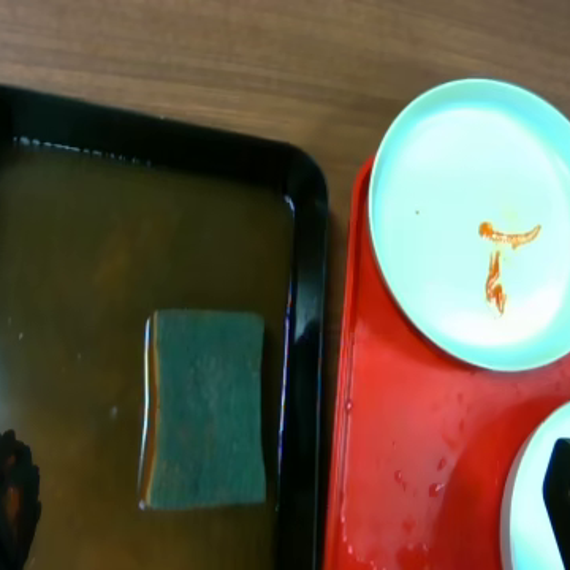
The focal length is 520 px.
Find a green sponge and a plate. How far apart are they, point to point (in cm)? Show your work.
Green sponge: pixel (203, 467), depth: about 23.3 cm
Plate: pixel (485, 160), depth: about 33.9 cm
Gap across the image: about 23.6 cm
Depth gap = 33.9 - 23.3 = 10.6 cm
Total distance = sqrt(gap across the image^2 + depth gap^2) = sqrt(23.6^2 + 10.6^2) = 25.9 cm
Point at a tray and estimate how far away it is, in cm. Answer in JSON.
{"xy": [108, 214], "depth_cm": 27.6}
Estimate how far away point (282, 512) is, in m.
0.263
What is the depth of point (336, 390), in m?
0.289
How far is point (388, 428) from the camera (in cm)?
29.2
